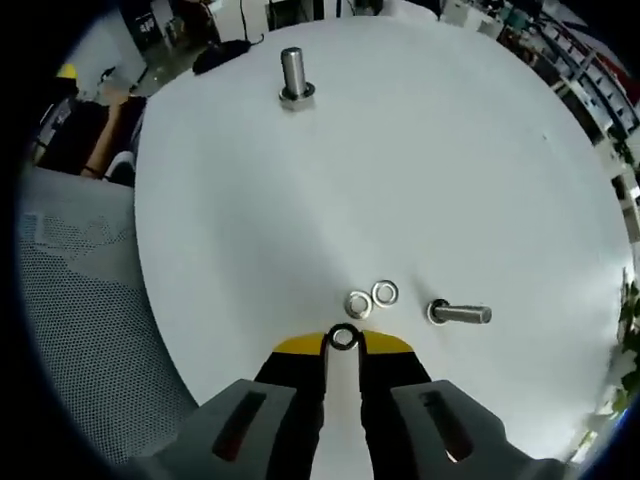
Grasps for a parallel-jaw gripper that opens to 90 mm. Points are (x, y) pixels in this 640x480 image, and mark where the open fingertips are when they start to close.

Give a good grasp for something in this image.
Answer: [[451, 338], [460, 287]]

